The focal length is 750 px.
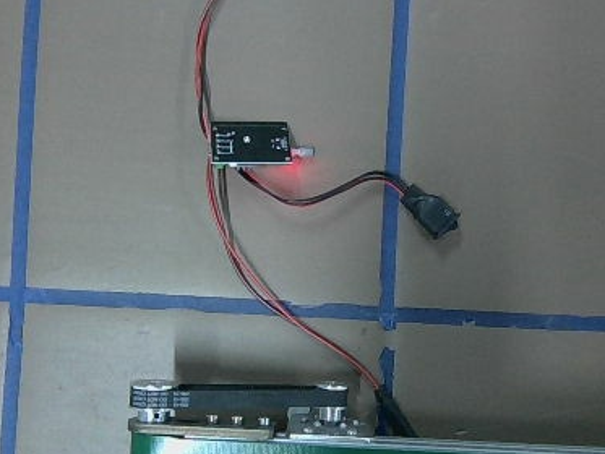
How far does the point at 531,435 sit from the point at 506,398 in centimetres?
2.9

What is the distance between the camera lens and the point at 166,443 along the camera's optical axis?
16.14 inches

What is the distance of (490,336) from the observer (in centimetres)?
48.3

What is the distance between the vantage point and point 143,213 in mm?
495

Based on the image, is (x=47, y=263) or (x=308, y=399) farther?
(x=47, y=263)

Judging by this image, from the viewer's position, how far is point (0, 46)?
1.657 feet

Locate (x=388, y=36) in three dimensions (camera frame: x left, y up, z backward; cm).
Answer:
(-5.6, 12.5, -49.8)

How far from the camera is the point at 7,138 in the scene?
19.71 inches

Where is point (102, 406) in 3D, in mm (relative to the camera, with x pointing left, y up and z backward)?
(129, -116, -487)

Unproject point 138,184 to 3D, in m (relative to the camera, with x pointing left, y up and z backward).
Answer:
(0.107, 0.028, -0.496)

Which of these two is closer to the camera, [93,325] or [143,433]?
[143,433]

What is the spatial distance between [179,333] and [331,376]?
10.3 centimetres

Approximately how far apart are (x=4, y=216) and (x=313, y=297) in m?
0.209

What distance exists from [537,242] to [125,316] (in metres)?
0.272

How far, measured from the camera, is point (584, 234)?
1.593 feet

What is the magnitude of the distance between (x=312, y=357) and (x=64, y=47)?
0.260 metres

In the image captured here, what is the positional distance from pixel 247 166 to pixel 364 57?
10.7cm

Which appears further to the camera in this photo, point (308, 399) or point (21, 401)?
point (21, 401)

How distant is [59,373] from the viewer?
48.9 cm

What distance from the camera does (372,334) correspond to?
0.485m

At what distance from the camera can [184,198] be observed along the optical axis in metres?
0.495
